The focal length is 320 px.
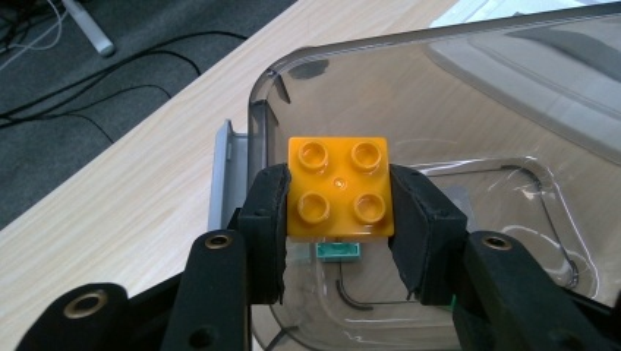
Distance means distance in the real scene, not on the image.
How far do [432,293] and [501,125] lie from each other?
0.264m

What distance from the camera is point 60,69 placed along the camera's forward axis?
1368 mm

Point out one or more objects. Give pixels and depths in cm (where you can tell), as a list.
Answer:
- orange four-stud brick (339, 189): 10.4 cm
- clear smoky plastic bin (469, 94)

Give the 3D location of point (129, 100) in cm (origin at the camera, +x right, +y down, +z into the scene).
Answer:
(-70.8, -29.7, 123.9)

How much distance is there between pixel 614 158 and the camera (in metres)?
0.257

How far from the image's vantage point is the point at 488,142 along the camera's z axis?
11.05 inches

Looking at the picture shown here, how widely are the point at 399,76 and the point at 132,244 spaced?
10.33 inches

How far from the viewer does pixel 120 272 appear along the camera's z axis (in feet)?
0.898

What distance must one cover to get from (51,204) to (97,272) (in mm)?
100

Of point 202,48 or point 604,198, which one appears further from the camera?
point 202,48

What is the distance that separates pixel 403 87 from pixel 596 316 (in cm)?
16.6

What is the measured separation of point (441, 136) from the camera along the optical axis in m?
0.289

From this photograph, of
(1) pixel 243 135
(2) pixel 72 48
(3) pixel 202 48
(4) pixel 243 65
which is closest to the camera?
(1) pixel 243 135

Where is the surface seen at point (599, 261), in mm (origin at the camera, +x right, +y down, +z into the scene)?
(211, 62, 230)

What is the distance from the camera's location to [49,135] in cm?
120.8

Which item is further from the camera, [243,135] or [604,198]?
[604,198]

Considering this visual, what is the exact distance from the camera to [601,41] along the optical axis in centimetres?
17.9

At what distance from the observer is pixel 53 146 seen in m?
1.182
